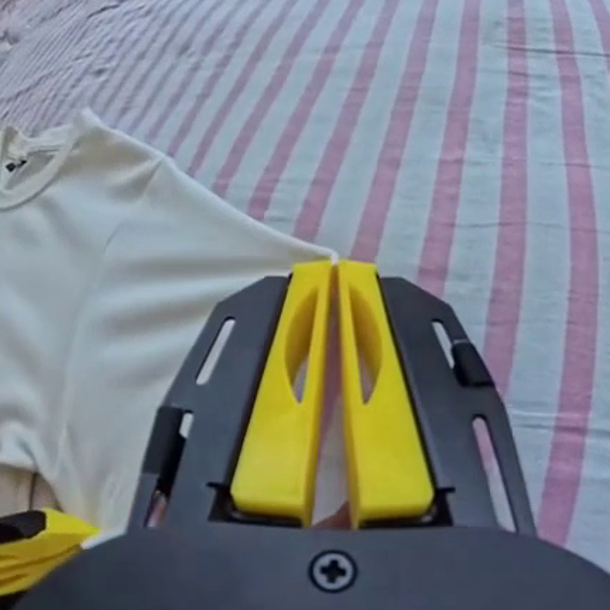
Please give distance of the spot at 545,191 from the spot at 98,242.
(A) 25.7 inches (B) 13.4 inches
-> (B)
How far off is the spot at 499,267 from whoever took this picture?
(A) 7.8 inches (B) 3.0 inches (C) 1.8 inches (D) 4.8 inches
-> (A)
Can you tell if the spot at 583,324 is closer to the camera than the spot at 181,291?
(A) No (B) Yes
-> (B)
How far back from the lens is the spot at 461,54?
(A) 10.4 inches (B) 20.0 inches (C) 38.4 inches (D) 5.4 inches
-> (A)
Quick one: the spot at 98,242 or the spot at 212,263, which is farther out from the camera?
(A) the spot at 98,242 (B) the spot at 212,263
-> (A)
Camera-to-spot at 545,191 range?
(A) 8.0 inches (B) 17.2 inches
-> (A)
